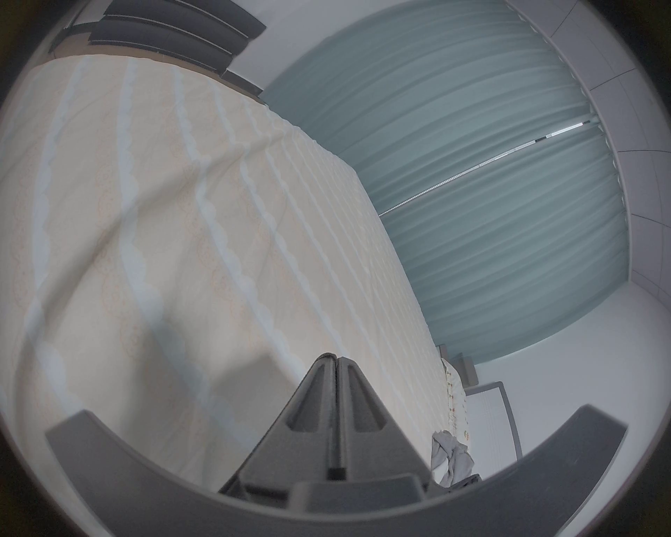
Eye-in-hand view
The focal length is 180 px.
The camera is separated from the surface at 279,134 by 12.7 in.
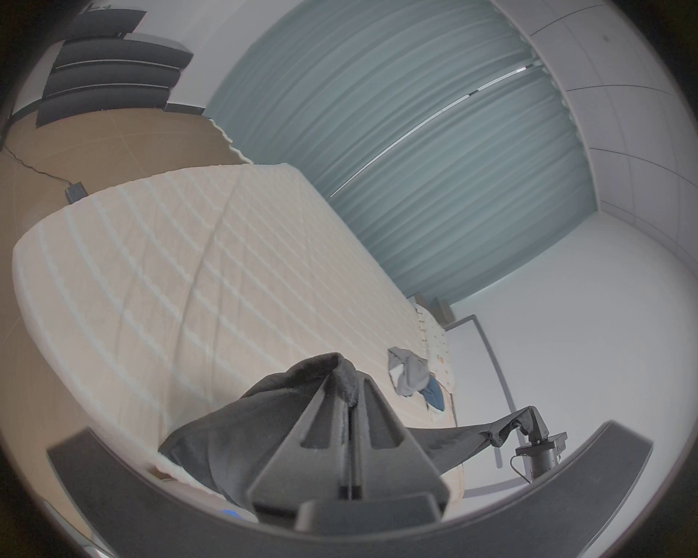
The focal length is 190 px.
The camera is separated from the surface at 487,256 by 62.9 in.
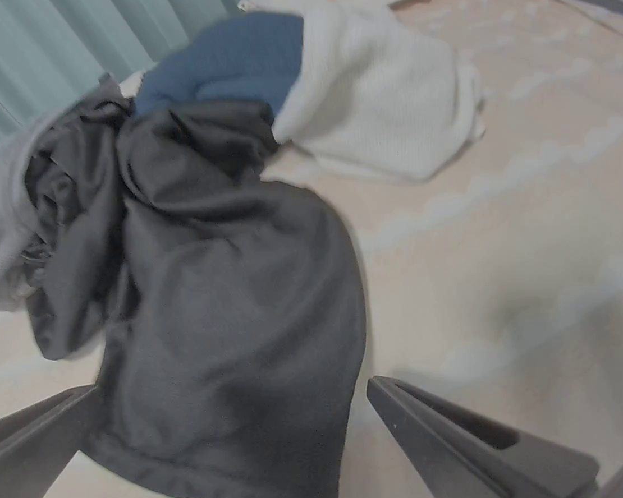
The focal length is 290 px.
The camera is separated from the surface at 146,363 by 4.8 in.
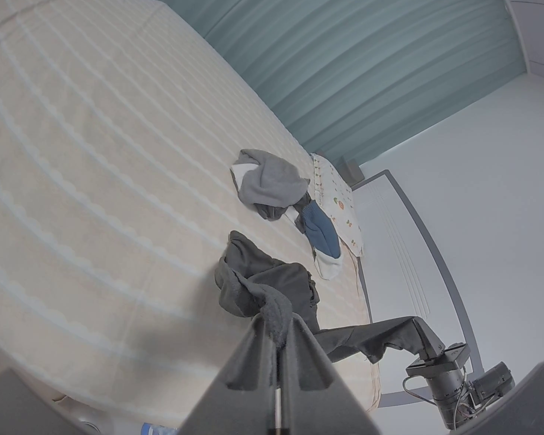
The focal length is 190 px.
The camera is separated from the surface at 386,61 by 41.2 in.
